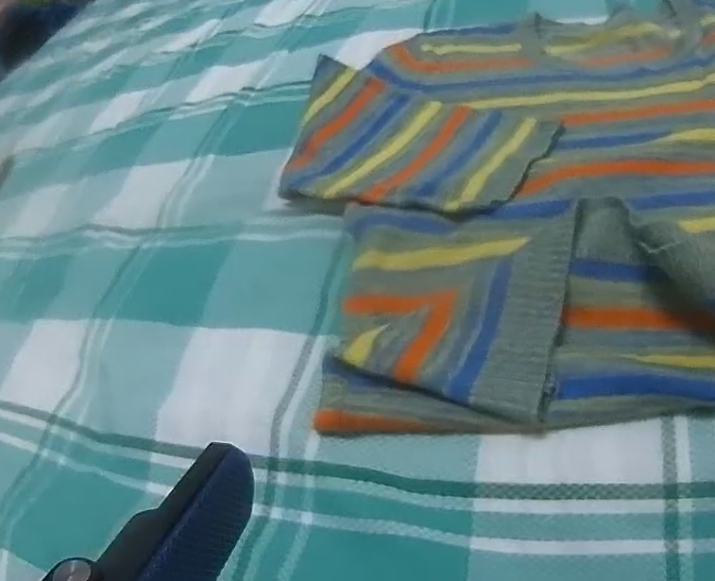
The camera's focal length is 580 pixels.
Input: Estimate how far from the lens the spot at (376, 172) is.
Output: 36.7 centimetres
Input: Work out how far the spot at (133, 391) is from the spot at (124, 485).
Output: 5.8 centimetres
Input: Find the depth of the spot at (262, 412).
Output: 27.7 centimetres
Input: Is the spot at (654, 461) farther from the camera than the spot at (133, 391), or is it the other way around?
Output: The spot at (133, 391)
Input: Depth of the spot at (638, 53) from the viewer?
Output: 37.5 centimetres
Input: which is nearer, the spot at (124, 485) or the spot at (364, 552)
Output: The spot at (364, 552)
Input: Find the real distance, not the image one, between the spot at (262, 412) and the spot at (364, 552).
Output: 8.9 centimetres
